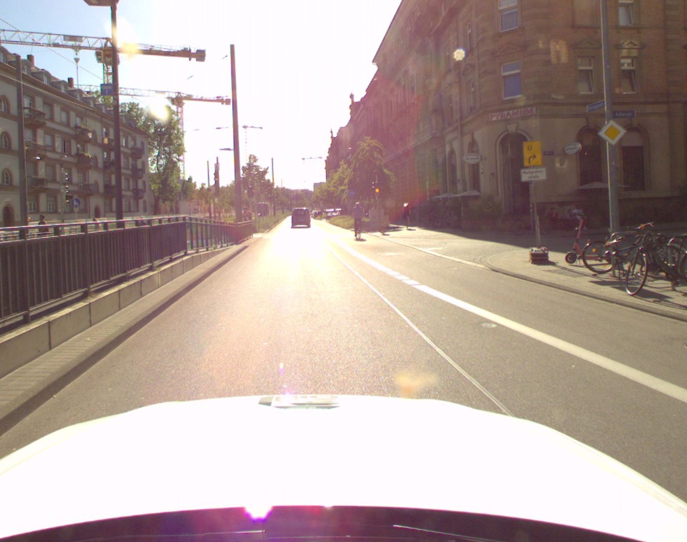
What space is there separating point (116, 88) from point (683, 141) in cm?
2887

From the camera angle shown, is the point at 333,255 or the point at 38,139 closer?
the point at 333,255

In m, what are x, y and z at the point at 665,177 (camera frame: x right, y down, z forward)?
(16.42, -4.89, 26.69)

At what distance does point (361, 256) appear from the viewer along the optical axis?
50.8ft

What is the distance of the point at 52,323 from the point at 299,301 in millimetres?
3906

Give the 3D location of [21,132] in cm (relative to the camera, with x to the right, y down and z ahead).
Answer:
(-2973, -1240, 4089)

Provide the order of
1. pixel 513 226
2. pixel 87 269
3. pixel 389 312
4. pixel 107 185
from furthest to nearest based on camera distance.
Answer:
pixel 107 185 → pixel 513 226 → pixel 389 312 → pixel 87 269

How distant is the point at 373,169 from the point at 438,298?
108 ft

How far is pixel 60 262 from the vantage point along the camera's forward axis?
5.30m

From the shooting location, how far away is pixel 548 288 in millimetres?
9404

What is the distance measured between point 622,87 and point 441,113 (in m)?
11.3

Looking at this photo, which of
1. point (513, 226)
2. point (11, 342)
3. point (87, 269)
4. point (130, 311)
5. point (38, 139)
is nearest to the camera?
point (11, 342)

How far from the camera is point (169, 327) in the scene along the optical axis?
6376 millimetres

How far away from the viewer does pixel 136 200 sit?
7254 cm

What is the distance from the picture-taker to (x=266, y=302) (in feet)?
26.4

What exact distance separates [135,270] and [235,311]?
6.97 ft

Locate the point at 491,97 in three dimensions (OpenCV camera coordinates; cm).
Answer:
(767, -904, 2573)

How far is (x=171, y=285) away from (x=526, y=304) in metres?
6.10

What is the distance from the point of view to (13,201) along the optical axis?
1577 inches

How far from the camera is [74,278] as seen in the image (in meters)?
5.71

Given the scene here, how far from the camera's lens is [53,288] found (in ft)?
16.9

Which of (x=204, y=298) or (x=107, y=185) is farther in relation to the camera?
(x=107, y=185)

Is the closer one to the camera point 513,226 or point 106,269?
point 106,269
